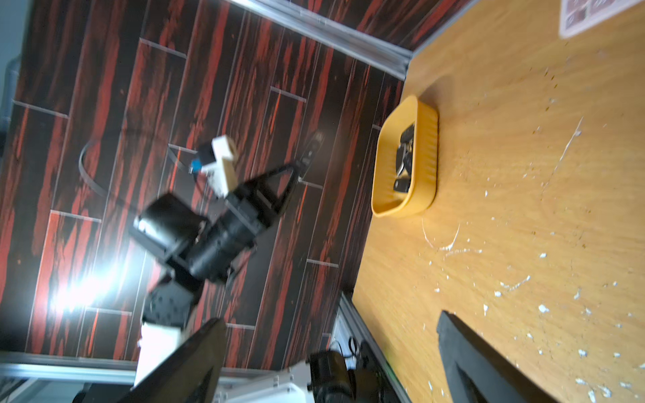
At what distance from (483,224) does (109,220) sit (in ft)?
2.84

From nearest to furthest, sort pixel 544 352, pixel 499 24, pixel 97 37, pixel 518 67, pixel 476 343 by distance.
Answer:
pixel 476 343
pixel 544 352
pixel 518 67
pixel 499 24
pixel 97 37

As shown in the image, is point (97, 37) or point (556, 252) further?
point (97, 37)

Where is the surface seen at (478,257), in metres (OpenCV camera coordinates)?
(0.219, 0.078, 0.325)

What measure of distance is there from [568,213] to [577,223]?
0.01 m

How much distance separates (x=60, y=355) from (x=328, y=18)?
1.16 metres

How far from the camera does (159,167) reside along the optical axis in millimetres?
623

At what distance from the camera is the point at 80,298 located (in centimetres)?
61.6

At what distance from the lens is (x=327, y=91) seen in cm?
69.8

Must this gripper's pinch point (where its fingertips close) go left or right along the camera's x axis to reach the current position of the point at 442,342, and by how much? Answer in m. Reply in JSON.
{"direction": "right", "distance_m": 0.048}

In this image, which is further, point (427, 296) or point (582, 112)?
point (427, 296)

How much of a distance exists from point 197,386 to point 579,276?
32.4 centimetres

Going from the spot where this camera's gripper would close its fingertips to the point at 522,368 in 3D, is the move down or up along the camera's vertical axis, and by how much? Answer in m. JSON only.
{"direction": "down", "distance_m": 0.122}

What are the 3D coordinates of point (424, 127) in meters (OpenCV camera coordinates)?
(0.194, -0.133, 0.446)

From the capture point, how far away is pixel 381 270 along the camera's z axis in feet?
1.86

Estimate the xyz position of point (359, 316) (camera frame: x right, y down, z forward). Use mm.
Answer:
(91, 302, 623)

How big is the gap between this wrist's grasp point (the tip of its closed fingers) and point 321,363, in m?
0.41

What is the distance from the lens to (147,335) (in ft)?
1.09

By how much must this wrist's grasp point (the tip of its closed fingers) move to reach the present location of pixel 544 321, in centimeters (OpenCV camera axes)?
(22.9, 7.0, 14.2)

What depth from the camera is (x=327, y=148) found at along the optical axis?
2.344 feet

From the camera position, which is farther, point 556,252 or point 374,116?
point 374,116

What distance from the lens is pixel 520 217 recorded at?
282 mm

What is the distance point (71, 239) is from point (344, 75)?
87.4 centimetres

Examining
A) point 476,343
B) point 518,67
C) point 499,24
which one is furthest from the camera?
point 499,24

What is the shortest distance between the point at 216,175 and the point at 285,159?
389 mm

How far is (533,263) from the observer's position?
25.8 centimetres

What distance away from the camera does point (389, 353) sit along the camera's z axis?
46.9 centimetres
